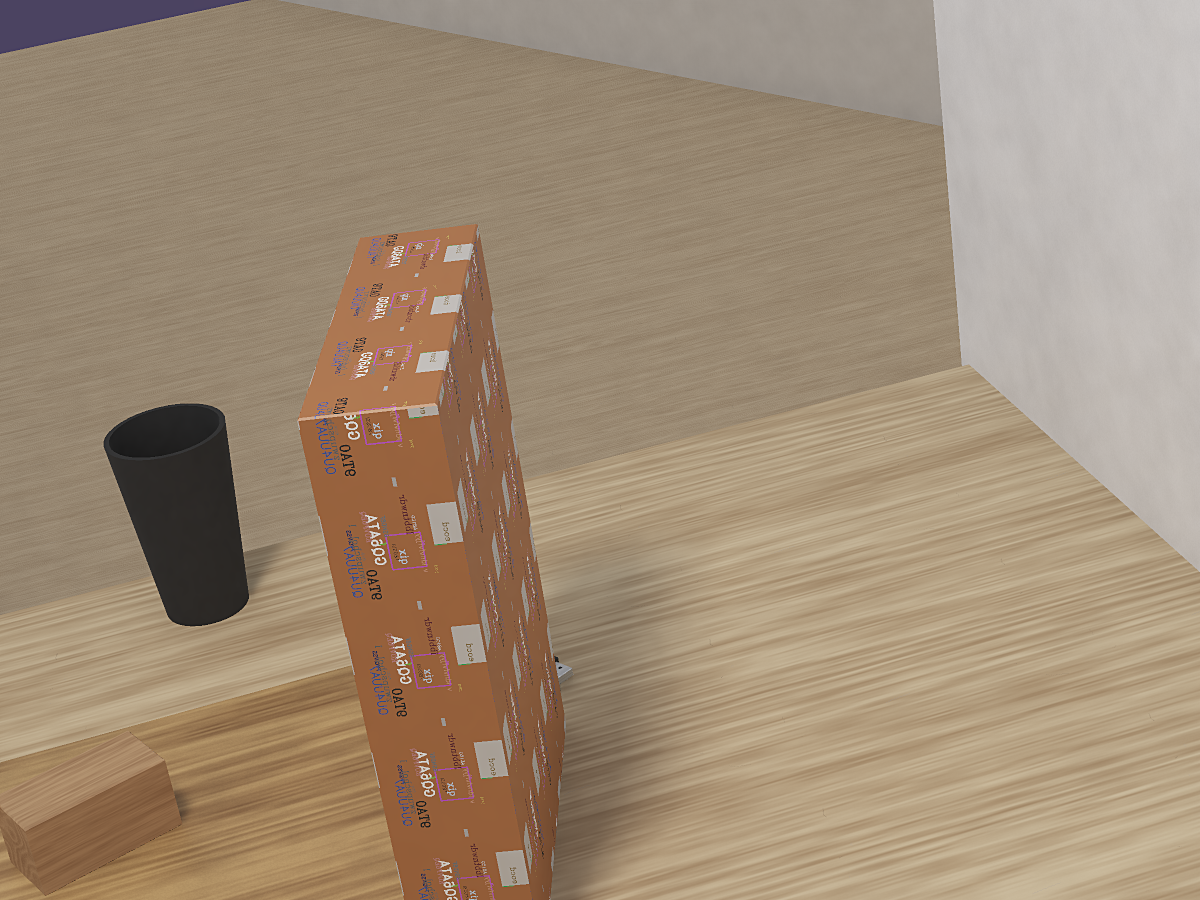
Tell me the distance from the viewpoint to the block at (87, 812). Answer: The distance between the camera and the block at (87, 812) comes out to 1.10 m.
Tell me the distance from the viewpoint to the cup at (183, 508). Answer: The distance between the camera and the cup at (183, 508) comes out to 1.27 m.
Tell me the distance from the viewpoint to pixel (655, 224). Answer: The distance between the camera and pixel (655, 224) comes out to 3.85 m.
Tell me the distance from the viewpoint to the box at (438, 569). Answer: The distance between the camera and the box at (438, 569) comes out to 0.92 m.
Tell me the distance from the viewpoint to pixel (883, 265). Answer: The distance between the camera and pixel (883, 265) comes out to 3.56 m.
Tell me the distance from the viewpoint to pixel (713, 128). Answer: The distance between the camera and pixel (713, 128) comes out to 4.22 m.
